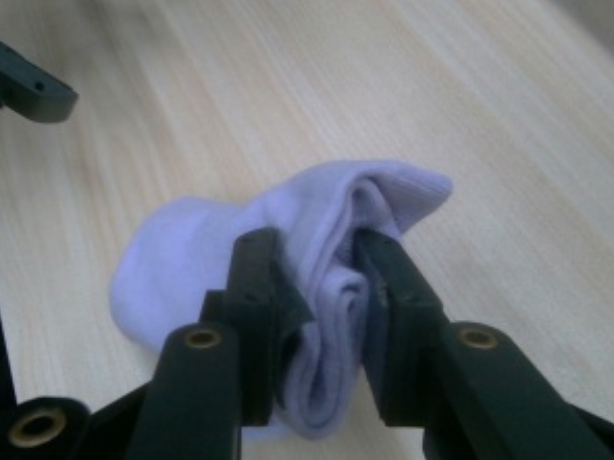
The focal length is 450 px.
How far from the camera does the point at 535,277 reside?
5.52 inches

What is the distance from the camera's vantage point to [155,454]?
1.84 inches

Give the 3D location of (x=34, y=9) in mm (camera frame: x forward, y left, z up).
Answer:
(220, 139, 113)

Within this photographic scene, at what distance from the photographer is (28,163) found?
18.6cm

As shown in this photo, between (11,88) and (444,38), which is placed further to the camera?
(444,38)

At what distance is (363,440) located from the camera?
0.431 feet

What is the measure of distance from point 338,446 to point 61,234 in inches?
5.07

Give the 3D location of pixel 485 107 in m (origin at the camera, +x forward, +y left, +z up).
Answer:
(0.163, -0.062, 0.043)

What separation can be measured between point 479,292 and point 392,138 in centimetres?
6.1

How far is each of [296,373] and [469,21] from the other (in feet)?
0.51

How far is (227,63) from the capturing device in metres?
0.19

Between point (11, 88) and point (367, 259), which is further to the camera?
point (11, 88)

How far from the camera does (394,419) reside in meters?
0.08

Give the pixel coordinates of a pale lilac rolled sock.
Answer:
(288, 244)

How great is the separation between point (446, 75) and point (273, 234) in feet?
0.36

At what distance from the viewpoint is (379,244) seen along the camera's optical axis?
9.4 centimetres

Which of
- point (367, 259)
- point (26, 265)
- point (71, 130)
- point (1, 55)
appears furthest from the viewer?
point (71, 130)

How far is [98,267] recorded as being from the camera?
0.16m
